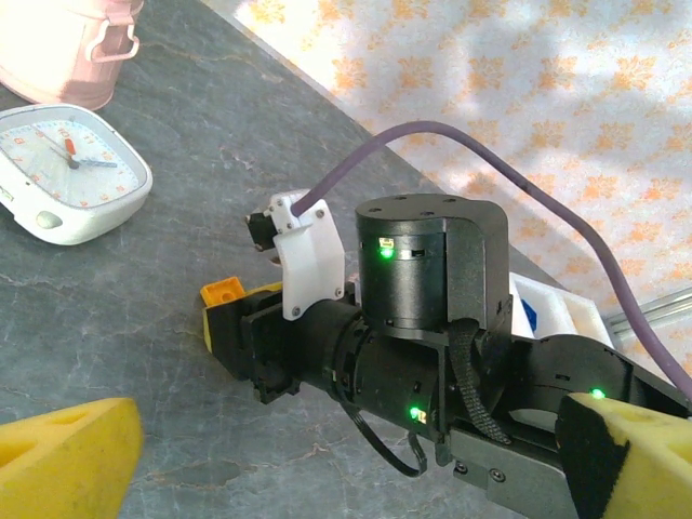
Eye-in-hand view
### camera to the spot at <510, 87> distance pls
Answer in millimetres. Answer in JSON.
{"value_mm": 593}

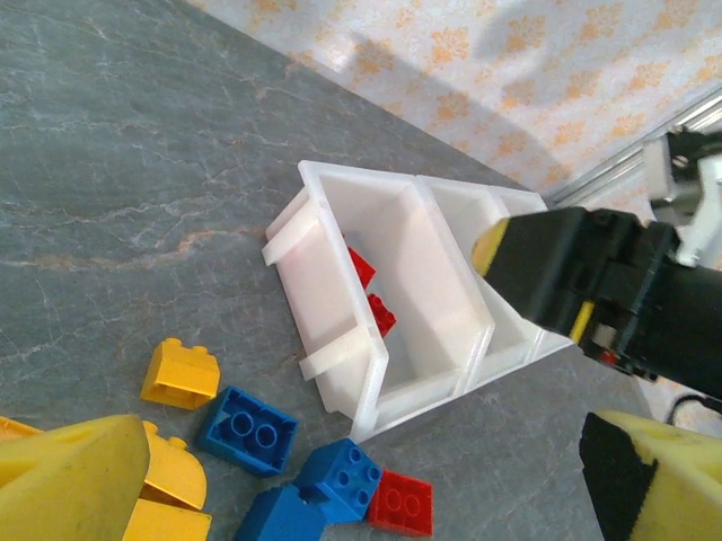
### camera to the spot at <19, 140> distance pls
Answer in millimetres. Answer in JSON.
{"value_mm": 265}

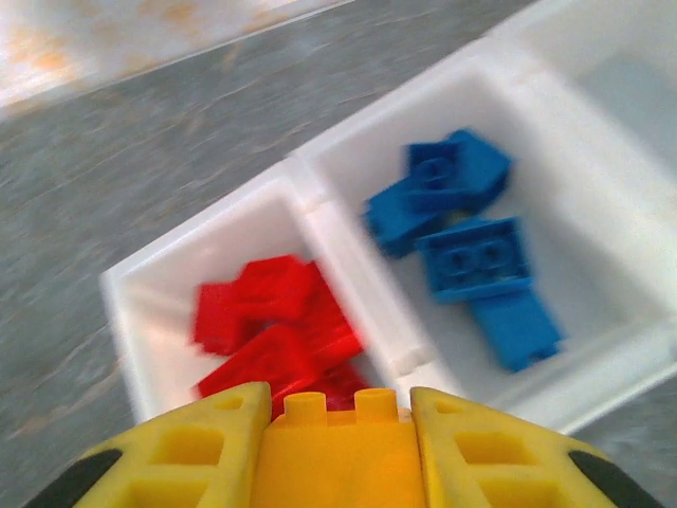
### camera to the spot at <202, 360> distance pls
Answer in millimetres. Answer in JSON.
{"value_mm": 251}

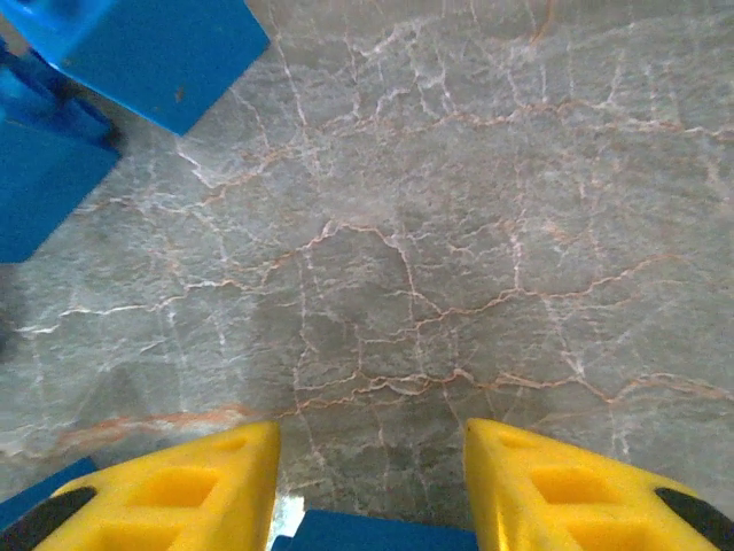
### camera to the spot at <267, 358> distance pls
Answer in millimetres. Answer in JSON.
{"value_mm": 106}

